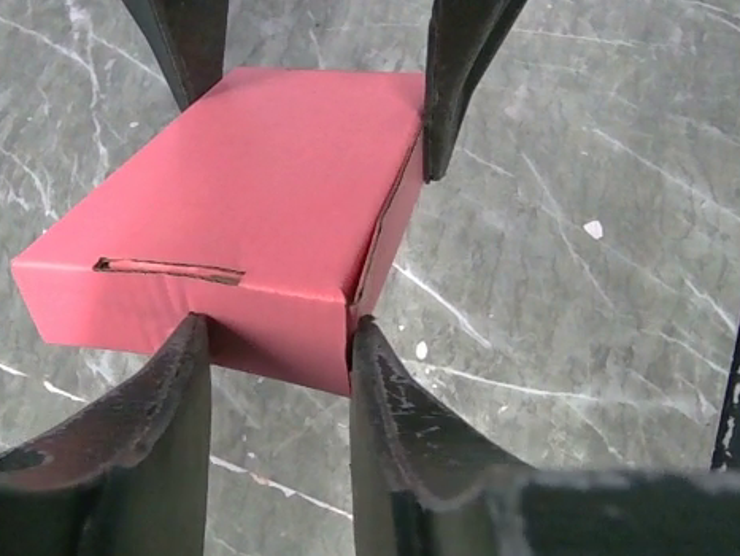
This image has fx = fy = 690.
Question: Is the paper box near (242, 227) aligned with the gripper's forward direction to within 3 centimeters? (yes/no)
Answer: yes

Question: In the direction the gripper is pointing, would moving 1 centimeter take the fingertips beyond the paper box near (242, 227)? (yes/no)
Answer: no

